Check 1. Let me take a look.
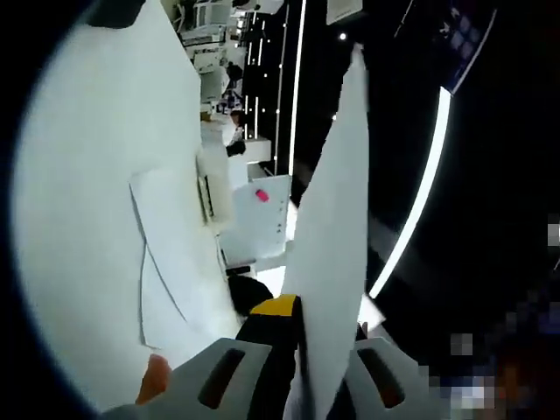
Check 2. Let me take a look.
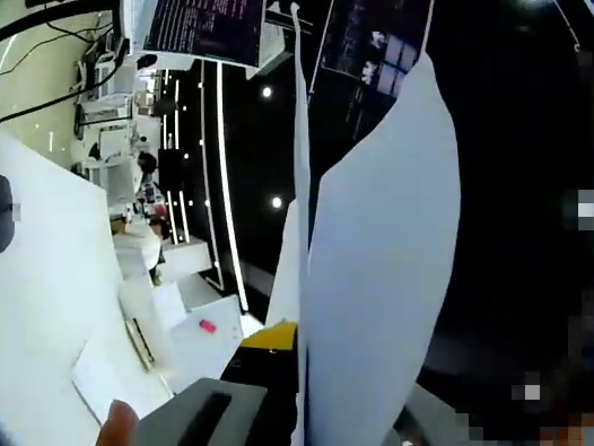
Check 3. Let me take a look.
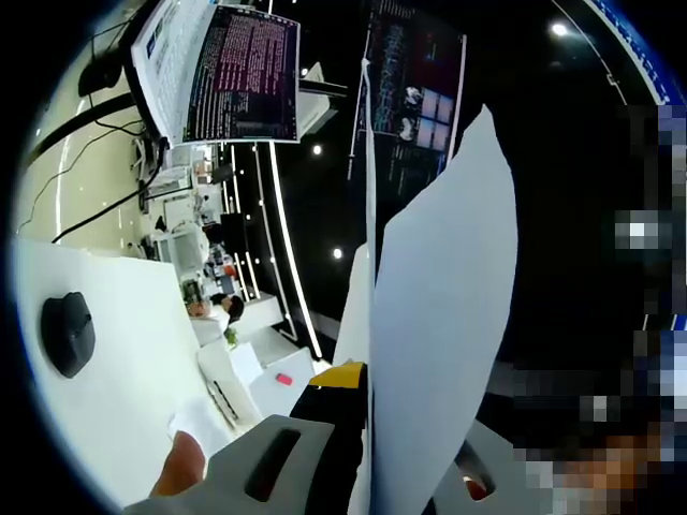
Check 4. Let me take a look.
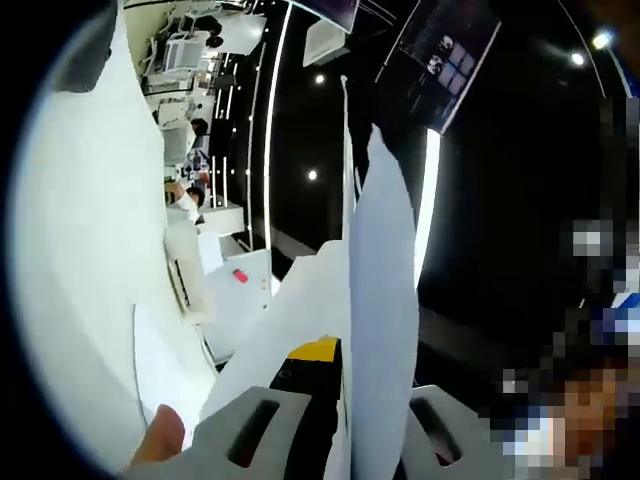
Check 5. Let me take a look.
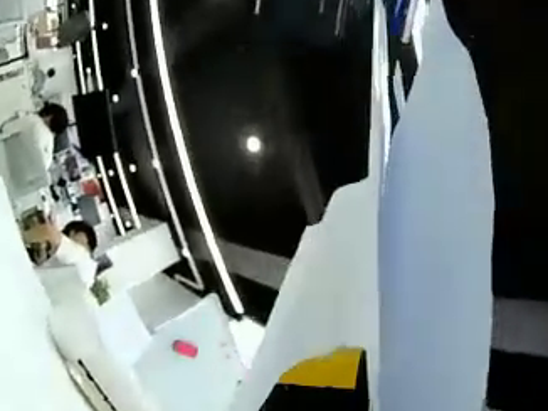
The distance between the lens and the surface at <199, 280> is 5.760 m.
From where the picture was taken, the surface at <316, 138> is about 2.855 m away.
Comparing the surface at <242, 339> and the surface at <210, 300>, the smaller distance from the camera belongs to the surface at <210, 300>.
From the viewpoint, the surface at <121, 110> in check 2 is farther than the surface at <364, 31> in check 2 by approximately 2.039 m.
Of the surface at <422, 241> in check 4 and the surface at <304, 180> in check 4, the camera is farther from the surface at <304, 180> in check 4.
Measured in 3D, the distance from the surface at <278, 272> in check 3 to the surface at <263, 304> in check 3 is 1.144 m.
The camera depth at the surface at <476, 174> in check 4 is 1.554 m.
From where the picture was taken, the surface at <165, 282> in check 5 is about 6.305 m away.
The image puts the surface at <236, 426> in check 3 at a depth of 0.650 m.
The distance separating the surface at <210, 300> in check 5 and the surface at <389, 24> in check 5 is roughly 1.199 m.
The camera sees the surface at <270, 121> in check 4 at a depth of 3.629 m.
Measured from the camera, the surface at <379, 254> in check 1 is 2.693 m away.
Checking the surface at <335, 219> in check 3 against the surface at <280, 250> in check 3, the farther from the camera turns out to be the surface at <280, 250> in check 3.
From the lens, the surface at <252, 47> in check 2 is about 0.349 m away.
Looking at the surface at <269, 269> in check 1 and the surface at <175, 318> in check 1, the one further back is the surface at <269, 269> in check 1.
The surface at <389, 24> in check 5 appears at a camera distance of 0.584 m.
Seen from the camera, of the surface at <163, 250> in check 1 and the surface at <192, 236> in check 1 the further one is the surface at <192, 236> in check 1.
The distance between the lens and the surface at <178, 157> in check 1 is 0.385 m.
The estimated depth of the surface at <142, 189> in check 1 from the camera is 0.177 m.
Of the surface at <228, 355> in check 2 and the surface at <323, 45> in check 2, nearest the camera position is the surface at <323, 45> in check 2.
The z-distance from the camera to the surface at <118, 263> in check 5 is 5.418 m.
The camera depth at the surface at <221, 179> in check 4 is 6.020 m.
